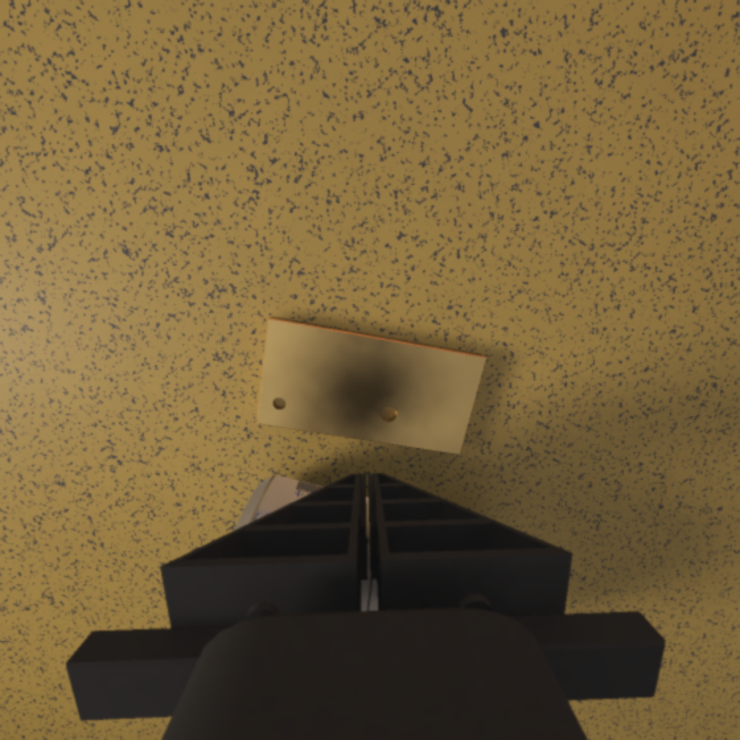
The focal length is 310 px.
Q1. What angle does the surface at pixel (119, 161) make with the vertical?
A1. 90°

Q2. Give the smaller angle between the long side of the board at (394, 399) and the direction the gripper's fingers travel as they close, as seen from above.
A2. 11°

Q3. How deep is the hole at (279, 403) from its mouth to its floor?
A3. 0.4 centimeters

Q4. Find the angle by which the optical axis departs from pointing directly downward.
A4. 14°

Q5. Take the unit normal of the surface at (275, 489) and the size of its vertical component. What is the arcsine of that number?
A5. 7°

